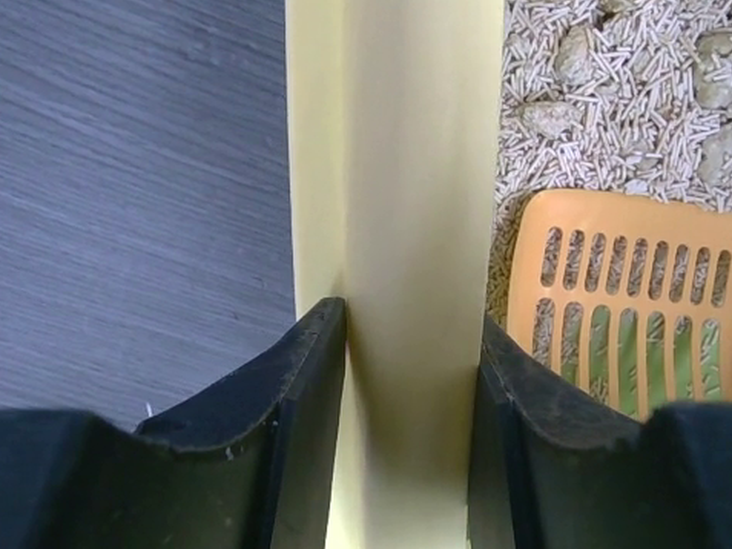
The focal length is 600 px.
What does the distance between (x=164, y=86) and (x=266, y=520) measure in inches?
7.26

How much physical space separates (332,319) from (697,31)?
17.5 cm

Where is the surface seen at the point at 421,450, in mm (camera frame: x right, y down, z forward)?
(12, 36, 125)

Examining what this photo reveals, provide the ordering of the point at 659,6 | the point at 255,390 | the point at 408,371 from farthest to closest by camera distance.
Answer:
the point at 659,6, the point at 408,371, the point at 255,390

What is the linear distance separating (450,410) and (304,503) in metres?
0.037

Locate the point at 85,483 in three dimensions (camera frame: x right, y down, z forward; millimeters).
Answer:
(-16, 12, 37)

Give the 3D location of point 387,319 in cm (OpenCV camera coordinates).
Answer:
(0.4, 0.9, 11.8)

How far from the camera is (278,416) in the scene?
0.079 m

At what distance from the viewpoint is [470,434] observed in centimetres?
11.0

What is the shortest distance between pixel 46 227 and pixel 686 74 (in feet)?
0.786

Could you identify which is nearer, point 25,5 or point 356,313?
point 356,313

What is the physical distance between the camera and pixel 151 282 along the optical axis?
23.2cm

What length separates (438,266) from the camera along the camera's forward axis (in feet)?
0.349

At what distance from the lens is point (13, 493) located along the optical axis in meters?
0.033

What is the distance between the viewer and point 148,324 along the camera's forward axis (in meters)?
0.236

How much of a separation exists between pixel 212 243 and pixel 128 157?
0.043 m

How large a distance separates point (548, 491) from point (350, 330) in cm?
7.9

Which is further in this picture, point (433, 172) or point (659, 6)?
point (659, 6)

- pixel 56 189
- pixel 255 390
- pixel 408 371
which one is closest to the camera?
pixel 255 390

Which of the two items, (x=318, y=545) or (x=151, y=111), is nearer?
(x=318, y=545)

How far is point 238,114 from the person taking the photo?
0.717 ft

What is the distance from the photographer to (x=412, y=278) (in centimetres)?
11.0

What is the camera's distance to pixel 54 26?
0.209 metres
